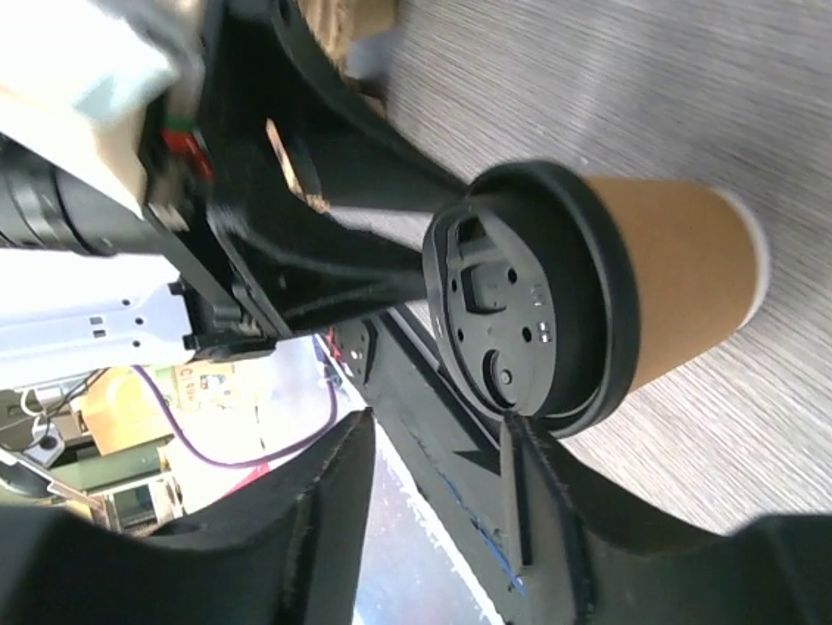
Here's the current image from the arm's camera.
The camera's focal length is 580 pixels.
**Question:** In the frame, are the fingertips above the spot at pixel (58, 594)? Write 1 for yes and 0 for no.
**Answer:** 1.

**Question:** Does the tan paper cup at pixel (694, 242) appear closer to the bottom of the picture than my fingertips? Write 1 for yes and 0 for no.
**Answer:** 0.

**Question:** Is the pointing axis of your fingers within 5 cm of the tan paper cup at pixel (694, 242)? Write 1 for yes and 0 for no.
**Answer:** 0

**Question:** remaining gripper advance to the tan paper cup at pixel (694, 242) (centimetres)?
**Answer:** About 5.3 cm.

